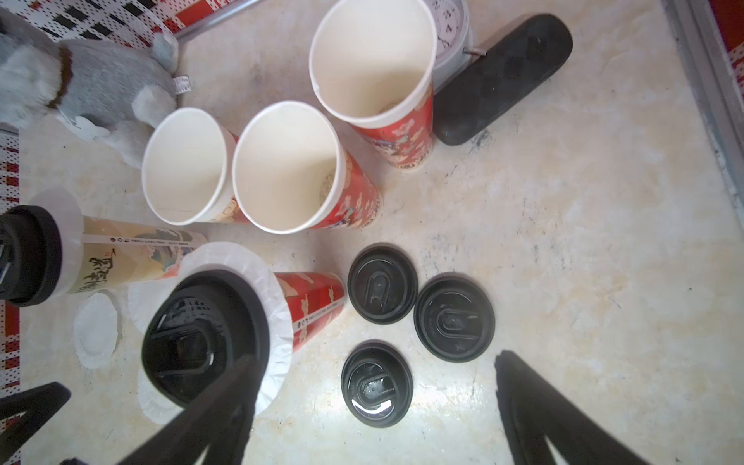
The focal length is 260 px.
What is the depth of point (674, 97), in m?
0.264
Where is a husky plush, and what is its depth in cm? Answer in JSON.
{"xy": [107, 88], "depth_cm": 36.7}
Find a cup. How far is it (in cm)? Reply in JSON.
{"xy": [373, 49], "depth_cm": 20.3}
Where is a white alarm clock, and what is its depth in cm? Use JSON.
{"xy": [455, 41], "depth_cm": 28.1}
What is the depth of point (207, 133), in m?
0.234
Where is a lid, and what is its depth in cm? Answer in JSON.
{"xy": [453, 314], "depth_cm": 28.9}
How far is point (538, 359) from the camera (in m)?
0.279
